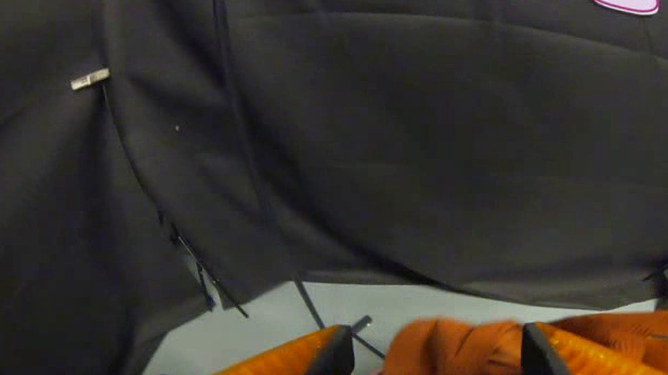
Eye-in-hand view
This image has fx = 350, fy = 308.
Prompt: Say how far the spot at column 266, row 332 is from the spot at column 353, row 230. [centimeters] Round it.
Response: 62 cm.

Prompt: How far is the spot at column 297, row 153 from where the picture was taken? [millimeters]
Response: 812 mm.

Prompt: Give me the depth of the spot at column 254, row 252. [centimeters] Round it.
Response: 117 cm.

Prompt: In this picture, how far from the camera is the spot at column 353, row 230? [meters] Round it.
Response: 0.95 m.

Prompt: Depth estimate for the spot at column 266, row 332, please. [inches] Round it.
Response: 46 in.

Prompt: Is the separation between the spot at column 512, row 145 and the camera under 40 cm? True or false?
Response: False.

